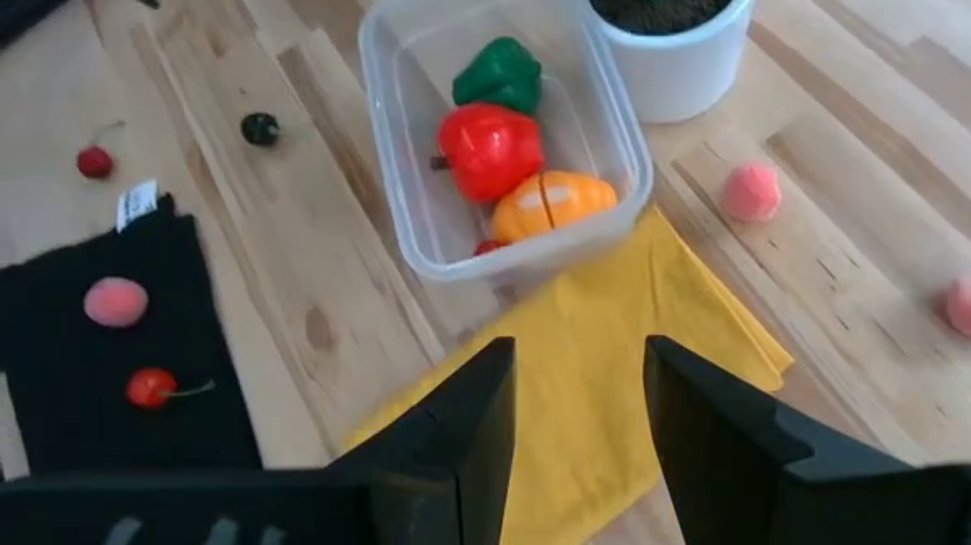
If the aim is to nudge the red cherry @ <151, 388> so it ends up further from the tupperware @ <403, 215>, should the gripper contact the red cherry @ <151, 388> on its left or right side from the camera's perspective? -> Right.
If I tell the robot to shift its gripper rightward in the camera frame, will that help it reach the red cherry @ <151, 388>? -> No.
